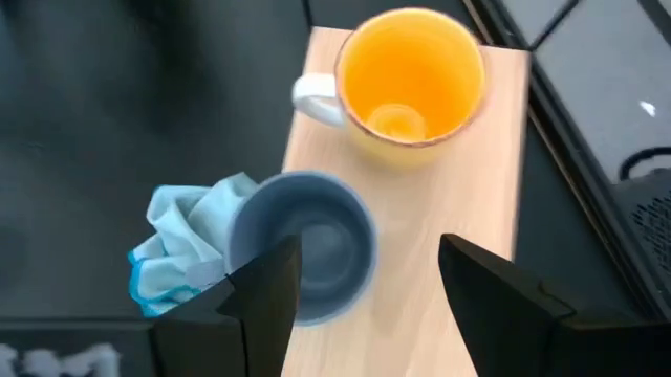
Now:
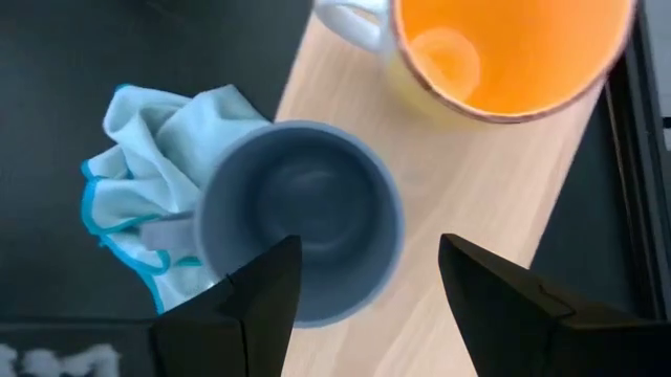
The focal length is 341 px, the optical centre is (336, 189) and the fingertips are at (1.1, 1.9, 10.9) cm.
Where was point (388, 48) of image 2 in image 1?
[343, 116]
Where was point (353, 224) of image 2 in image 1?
[352, 260]
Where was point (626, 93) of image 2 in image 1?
[547, 120]
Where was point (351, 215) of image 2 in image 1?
[349, 252]
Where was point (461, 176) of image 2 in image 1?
[433, 203]
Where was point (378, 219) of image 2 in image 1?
[369, 253]
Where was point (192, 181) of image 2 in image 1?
[217, 250]
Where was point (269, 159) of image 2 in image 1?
[274, 214]
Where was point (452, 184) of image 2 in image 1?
[427, 212]
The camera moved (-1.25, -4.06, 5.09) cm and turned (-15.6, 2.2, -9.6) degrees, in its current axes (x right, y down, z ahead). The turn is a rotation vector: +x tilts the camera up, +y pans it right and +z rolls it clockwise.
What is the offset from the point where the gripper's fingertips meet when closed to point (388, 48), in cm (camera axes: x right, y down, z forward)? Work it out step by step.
Same point in image 1: (343, 116)
Lens distortion: small
Without the rotation = (343, 116) rotated by (15.6, -2.2, 9.6) degrees = (352, 12)
Shift in x = 352 - 388 = -36 px
Pixels from centre = 352 - 336 = 16 px
Depth = (focal length * move right - pixels from centre * move ahead) / shift = (341 * (-1.25) - 16 * 5.09) / (-36) = (-426.25 - 81.44) / (-36) = -507.69 / (-36) = 14.1 cm
Right of the camera = (x - centre x) * depth / focal length = (388 - 336) * 14.1 / 341 = 2.2 cm
Down from the camera = (y - centre y) * depth / focal length = (48 - 189) * 14.1 / 341 = -5.8 cm
Offset = (right, down, depth) - fingertips = (2.2, -5.8, 14.1) - (1.1, 1.9, 10.9) = (1.1, -7.7, 3.2) cm
Between the fingers? no
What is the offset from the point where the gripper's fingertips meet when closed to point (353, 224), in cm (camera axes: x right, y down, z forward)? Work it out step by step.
Same point in image 1: (352, 260)
Lens distortion: small
Without the rotation = (352, 260) rotated by (15.6, -2.2, 9.6) degrees = (335, 167)
Shift in y = 167 - 224 = -57 px
Pixels from centre = 167 - 189 = -22 px
Depth = (focal length * move down - pixels from centre * move ahead) / shift = (341 * (-4.06) - (-22) * 5.09) / (-57) = (-1384.46 - (-111.98)) / (-57) = -1272.48 / (-57) = 22.3 cm
Right of the camera = (x - centre x) * depth / focal length = (353 - 336) * 22.3 / 341 = 1.1 cm
Down from the camera = (y - centre y) * depth / focal length = (224 - 189) * 22.3 / 341 = 2.3 cm
Offset = (right, down, depth) - fingertips = (1.1, 2.3, 22.3) - (1.1, 1.9, 10.9) = (0.0, 0.4, 11.4) cm
Between the fingers? no
